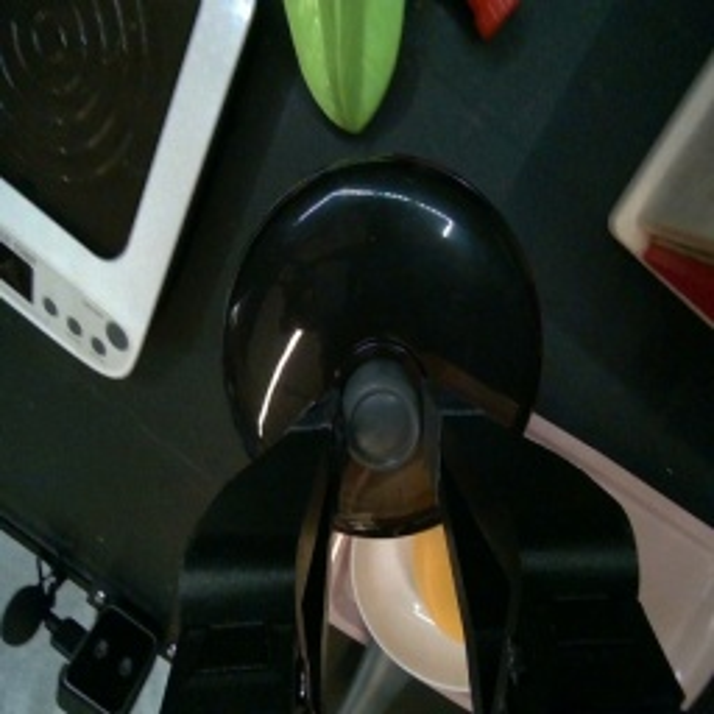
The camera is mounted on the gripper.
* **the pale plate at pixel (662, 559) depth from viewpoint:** 246mm
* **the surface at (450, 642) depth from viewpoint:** 262mm
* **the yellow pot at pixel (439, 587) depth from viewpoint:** 236mm
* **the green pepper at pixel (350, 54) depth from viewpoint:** 182mm
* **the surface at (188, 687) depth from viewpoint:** 65mm
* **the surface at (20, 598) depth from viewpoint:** 314mm
